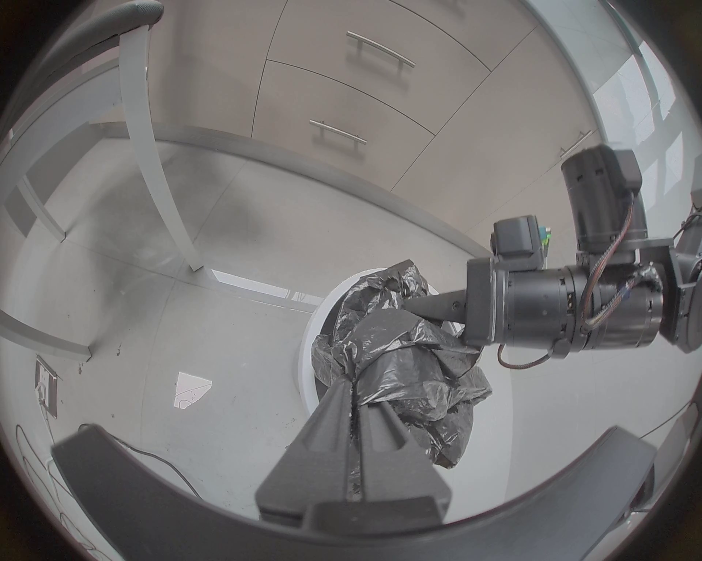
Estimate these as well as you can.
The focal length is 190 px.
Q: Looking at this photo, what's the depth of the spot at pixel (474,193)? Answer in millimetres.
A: ~539mm
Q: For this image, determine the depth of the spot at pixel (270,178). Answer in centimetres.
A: ~52.7cm
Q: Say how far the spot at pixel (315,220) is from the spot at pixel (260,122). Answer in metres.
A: ~0.322m
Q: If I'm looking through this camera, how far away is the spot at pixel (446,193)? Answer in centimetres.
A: ~56.1cm
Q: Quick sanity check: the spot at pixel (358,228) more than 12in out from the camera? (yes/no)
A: yes
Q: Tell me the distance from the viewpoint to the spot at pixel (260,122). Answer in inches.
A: ~15.0in
